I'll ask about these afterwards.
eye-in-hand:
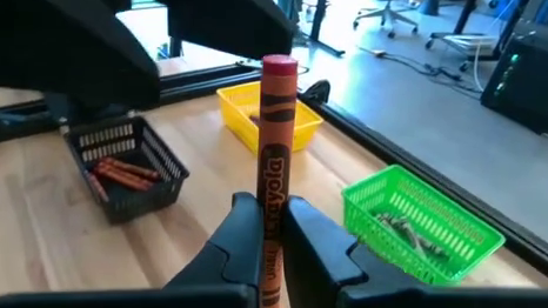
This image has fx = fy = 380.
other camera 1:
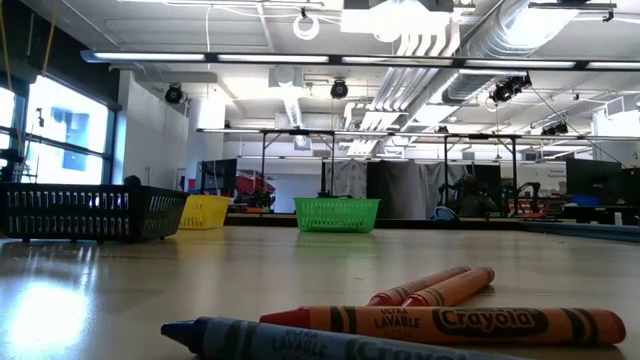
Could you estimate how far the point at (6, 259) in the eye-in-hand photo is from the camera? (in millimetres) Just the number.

384

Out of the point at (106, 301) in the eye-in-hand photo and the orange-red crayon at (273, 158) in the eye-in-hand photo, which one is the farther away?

orange-red crayon at (273, 158) in the eye-in-hand photo

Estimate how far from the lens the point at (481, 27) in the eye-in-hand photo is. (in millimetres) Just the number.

3936

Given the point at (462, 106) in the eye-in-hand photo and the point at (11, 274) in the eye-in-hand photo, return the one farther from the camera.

point at (462, 106) in the eye-in-hand photo

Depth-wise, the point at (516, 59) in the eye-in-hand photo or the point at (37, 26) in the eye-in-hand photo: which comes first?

point at (37, 26) in the eye-in-hand photo

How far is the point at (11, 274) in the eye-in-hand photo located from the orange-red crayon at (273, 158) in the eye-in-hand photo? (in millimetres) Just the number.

409

